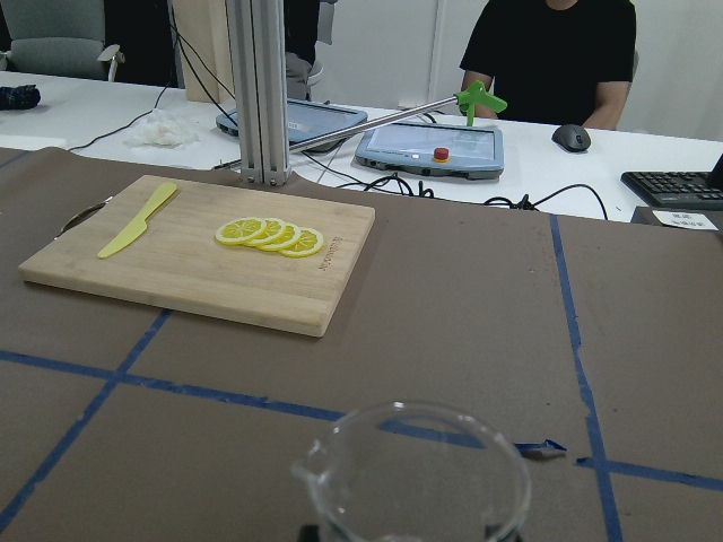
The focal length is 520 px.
I need the actual distance from the spot at pixel (423,213) to the spot at pixel (53,106), not the on-screen one. I need it in centimeters. 109
I need the actual distance from the spot at pixel (99,522) to the spot at pixel (173,111), not the on-screen one. I need it in centimeters. 114
I need the actual distance from the spot at pixel (273,123) to the spot at pixel (172,374), not the on-screen one. I need it in centimeters. 37
At what distance from the camera does the spot at pixel (172,374) appear (centimeters)? 45
please estimate depth for the spot at pixel (53,106)
I need it in centimeters. 129
The spot at pixel (173,111) is how far from the camera (centimeters)? 129
Find the distance between the spot at pixel (99,522) and the camera. I need it in centimeters. 34
what is distance of the spot at pixel (359,225) to the camera
I need it in centimeters. 63
